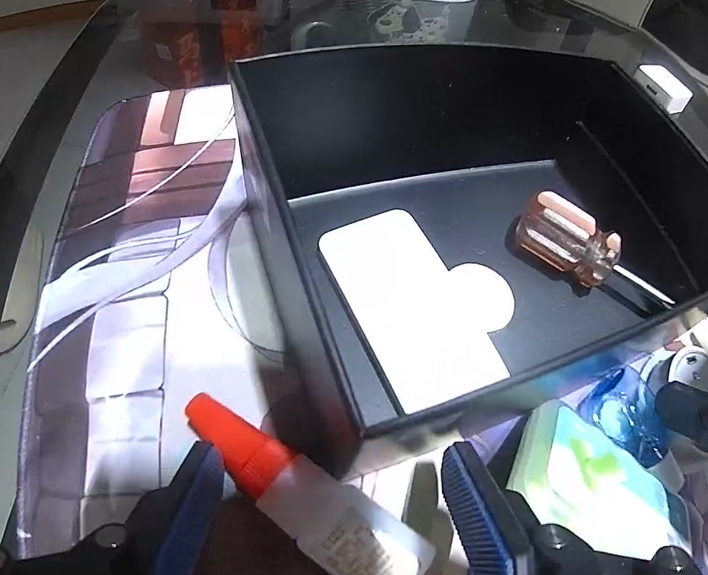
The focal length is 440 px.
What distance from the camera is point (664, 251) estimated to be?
6.60 inches

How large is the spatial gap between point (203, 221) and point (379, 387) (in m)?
0.101

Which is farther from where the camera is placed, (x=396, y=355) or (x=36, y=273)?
(x=36, y=273)

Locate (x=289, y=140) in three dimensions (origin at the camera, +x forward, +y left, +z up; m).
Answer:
(0.152, 0.023, 0.054)

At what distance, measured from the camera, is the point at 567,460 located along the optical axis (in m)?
0.109

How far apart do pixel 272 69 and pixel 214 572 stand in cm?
15.9

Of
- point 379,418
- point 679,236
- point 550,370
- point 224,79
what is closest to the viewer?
point 550,370

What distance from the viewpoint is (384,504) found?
12.6cm

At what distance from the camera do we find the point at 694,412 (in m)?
0.118

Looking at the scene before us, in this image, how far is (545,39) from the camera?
0.331 meters

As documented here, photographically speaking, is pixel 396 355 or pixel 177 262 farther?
pixel 177 262

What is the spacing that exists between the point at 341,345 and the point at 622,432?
0.113 meters

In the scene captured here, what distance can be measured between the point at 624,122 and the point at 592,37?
0.302 meters

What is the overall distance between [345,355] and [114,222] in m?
0.120

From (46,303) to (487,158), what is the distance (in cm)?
20.9

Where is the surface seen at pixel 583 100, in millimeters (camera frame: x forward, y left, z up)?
(186, -116, 98)

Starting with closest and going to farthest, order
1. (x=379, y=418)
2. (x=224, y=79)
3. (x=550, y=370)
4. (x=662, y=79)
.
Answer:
1. (x=550, y=370)
2. (x=379, y=418)
3. (x=224, y=79)
4. (x=662, y=79)

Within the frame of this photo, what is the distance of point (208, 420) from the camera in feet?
0.414

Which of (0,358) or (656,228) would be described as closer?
(0,358)

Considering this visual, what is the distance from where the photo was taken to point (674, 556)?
57 millimetres

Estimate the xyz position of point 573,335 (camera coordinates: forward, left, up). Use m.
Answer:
(0.162, -0.090, -0.018)

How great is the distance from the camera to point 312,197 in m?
0.182

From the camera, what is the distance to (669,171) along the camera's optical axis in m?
0.157
